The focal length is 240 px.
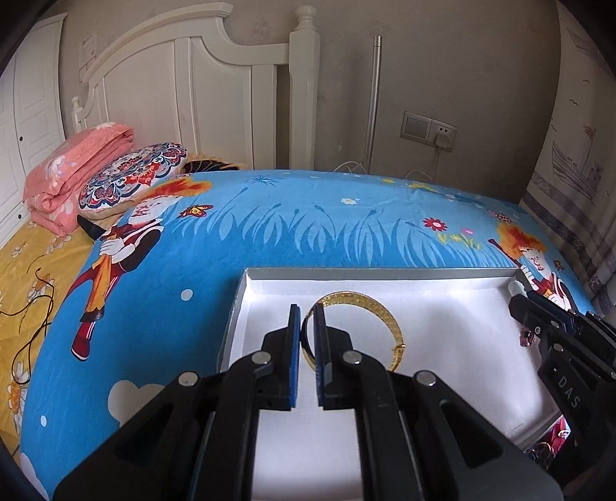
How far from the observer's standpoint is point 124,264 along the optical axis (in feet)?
0.722

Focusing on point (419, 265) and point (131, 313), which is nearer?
point (131, 313)

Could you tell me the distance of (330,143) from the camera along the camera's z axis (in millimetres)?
707

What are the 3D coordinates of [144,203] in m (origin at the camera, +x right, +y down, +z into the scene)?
(-0.262, -0.081, 0.311)

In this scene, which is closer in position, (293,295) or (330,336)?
(330,336)

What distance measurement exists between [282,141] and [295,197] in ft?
1.554

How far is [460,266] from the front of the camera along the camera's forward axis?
0.240 meters

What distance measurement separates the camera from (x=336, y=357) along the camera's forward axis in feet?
0.252

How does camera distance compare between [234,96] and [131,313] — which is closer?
[131,313]

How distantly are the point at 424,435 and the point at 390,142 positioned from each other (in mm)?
761

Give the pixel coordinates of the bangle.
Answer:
[385, 320]

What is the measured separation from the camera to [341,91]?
59.0 centimetres

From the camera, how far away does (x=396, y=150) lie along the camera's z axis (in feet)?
2.174

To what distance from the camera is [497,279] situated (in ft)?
0.654

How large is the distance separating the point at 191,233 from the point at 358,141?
61.1cm

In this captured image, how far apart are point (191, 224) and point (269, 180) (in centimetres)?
14.3

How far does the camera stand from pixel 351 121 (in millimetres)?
644

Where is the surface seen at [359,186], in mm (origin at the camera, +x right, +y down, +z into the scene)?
(84, -107, 365)
